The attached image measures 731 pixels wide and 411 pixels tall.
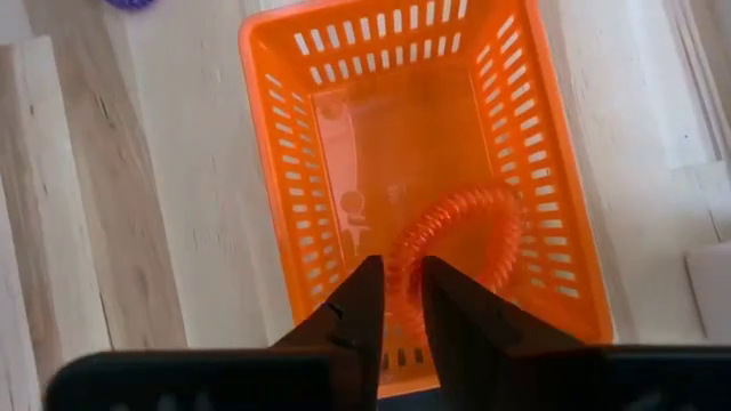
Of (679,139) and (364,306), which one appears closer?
(364,306)

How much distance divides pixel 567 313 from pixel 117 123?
23.8 centimetres

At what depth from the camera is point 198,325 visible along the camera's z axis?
19.5 cm

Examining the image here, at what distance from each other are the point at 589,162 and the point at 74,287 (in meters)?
0.28

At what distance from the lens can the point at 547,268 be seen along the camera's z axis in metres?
0.16

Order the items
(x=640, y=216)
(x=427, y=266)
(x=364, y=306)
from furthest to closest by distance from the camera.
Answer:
1. (x=640, y=216)
2. (x=427, y=266)
3. (x=364, y=306)

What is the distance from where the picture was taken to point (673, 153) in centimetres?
18.3

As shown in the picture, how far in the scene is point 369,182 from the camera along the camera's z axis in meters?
0.19

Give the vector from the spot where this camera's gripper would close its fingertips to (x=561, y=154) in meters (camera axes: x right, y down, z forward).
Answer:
(0.060, -0.038, 0.028)

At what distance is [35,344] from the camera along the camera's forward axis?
0.660 ft

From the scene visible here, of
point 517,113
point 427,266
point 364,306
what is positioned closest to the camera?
point 364,306

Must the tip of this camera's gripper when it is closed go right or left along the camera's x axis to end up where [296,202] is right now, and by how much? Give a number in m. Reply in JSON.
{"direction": "left", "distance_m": 0.041}

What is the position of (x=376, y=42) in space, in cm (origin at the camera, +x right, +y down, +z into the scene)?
(0.3, -7.2, 16.3)

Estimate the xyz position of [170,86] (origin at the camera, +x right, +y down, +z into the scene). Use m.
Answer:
(-0.107, -0.065, 0.199)

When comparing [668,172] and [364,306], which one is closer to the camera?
[364,306]

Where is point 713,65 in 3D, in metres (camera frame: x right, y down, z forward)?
(0.169, -0.070, 0.183)

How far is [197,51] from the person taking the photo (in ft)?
0.65

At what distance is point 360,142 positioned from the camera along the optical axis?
0.622 feet

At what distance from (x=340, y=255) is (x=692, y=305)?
0.567ft

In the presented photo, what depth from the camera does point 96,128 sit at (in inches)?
7.93

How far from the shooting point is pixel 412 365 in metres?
0.14

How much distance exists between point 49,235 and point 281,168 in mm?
154

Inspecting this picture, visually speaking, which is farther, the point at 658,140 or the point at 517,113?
the point at 658,140

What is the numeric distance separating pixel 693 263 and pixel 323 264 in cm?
17.6

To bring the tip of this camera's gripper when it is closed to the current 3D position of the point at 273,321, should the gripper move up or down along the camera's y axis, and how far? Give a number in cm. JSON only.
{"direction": "down", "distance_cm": 4.0}

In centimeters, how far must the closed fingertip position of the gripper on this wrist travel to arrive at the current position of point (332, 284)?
7.0

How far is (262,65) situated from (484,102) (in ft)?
0.34
